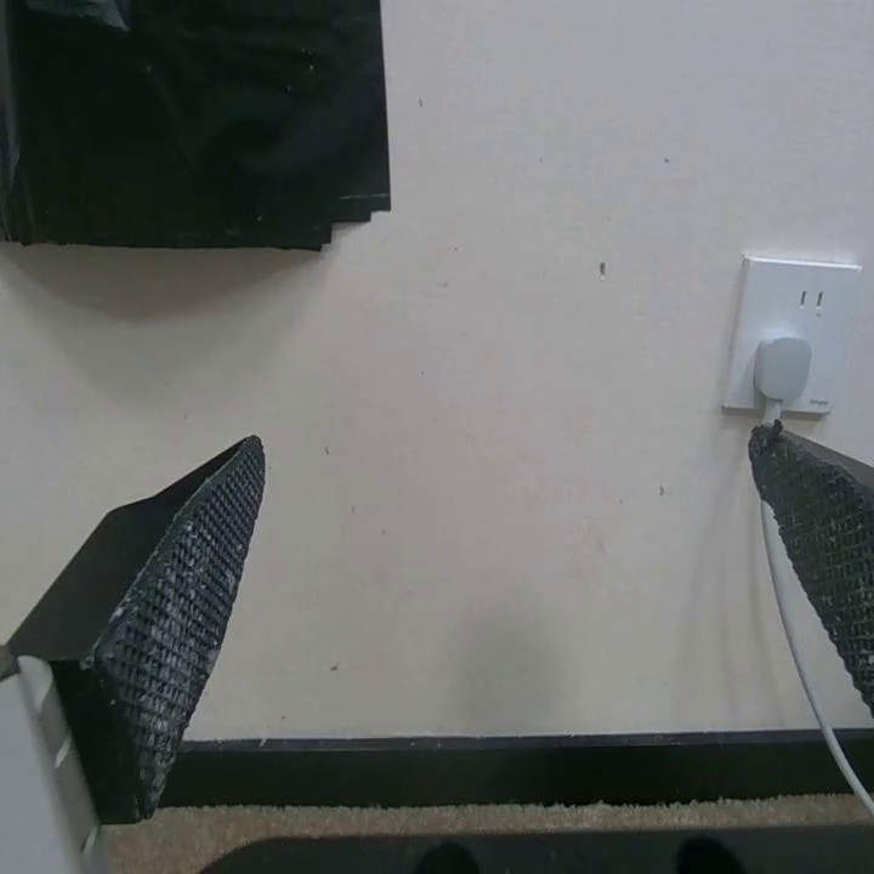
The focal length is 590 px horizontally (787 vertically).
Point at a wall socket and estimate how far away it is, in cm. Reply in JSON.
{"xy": [794, 327], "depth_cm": 43.2}
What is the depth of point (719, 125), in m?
0.397
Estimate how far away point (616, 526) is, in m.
0.477
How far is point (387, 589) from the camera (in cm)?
48.7
